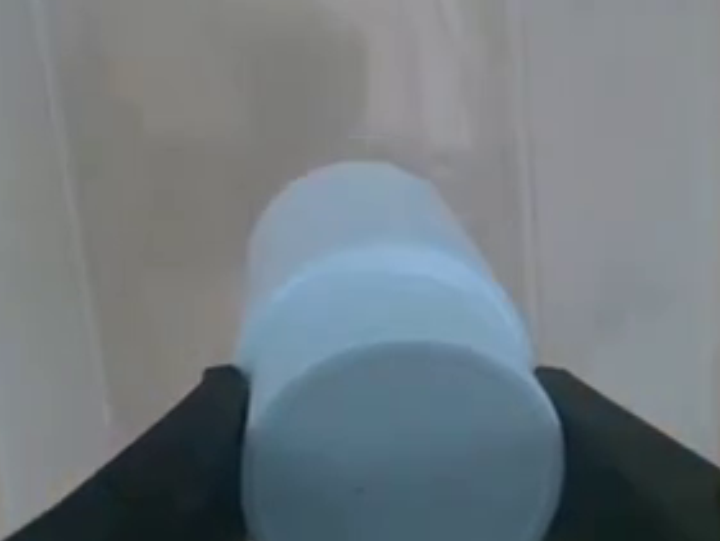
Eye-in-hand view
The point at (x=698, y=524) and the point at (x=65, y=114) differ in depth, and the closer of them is the point at (x=698, y=524).
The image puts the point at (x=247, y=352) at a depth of 10.1 cm.
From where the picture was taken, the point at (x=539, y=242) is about 23.1 cm away.
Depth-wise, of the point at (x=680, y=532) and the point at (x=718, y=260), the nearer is the point at (x=680, y=532).
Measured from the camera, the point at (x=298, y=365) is 8.6 cm away.
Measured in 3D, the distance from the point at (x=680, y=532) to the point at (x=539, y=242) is 16.8 cm.
